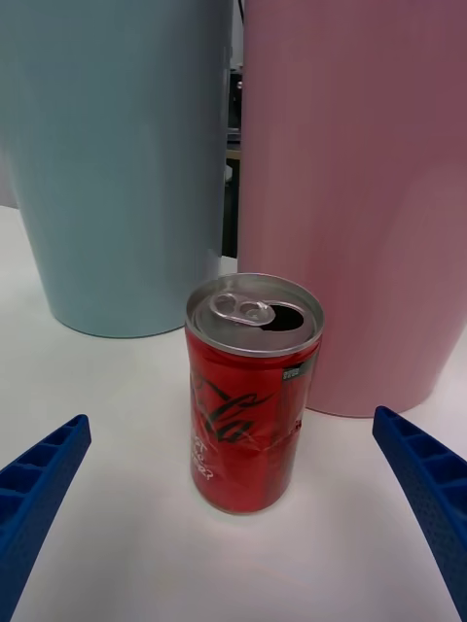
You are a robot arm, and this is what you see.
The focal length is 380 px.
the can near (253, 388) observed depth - 13 cm
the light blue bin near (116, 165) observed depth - 21 cm
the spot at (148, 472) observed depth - 20 cm
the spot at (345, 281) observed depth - 18 cm
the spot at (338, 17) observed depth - 13 cm
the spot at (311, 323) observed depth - 14 cm
